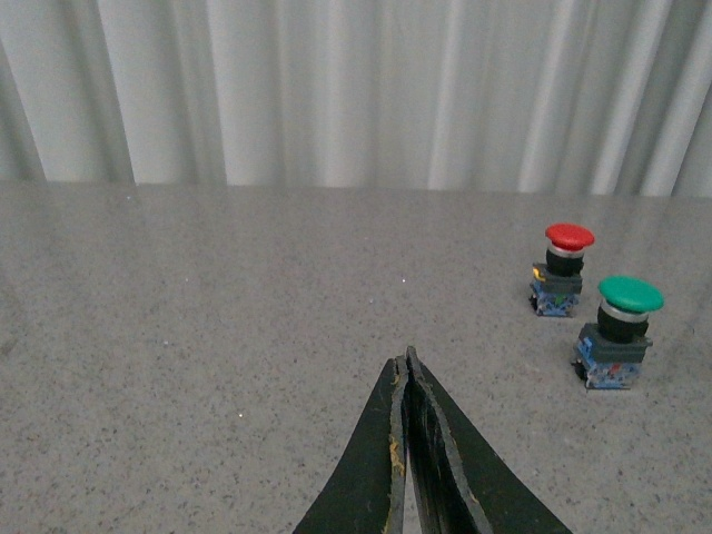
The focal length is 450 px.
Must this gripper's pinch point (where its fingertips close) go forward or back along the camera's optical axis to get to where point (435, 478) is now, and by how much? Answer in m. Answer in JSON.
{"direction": "back", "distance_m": 0.029}

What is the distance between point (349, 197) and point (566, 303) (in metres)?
0.364

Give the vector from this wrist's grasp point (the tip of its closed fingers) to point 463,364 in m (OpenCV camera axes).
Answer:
(0.072, 0.046, 0.230)

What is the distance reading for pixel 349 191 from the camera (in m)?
0.680

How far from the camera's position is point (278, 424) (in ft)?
0.917

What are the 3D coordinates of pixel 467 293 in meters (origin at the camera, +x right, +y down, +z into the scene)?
(0.106, 0.018, 0.420)

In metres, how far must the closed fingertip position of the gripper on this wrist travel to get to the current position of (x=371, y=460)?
0.035

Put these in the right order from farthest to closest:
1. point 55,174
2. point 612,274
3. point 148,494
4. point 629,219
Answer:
point 55,174, point 629,219, point 612,274, point 148,494

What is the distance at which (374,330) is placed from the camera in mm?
367

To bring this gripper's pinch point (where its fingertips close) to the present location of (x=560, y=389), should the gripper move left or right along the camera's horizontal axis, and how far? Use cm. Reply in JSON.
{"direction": "right", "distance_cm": 13.4}

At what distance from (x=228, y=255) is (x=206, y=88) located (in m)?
0.306

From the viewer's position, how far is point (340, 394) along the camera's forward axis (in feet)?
0.996

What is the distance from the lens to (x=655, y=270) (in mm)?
465

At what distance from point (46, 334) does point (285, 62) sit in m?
0.468

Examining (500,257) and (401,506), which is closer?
(401,506)

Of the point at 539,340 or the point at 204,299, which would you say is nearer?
the point at 539,340

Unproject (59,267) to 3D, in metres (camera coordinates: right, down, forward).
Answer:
(-0.309, -0.006, 0.460)

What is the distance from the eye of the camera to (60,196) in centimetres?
65.4

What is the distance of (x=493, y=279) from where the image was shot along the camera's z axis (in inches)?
17.46

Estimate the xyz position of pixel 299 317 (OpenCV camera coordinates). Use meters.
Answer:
(-0.048, 0.038, 0.383)

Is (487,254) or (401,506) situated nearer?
(401,506)

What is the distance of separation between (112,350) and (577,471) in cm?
33.2

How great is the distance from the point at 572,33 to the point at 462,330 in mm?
470

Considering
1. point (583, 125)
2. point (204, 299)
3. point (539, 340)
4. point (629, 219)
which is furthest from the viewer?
point (583, 125)

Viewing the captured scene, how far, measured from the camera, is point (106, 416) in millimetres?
284

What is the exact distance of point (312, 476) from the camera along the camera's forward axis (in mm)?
247

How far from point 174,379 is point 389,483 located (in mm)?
287
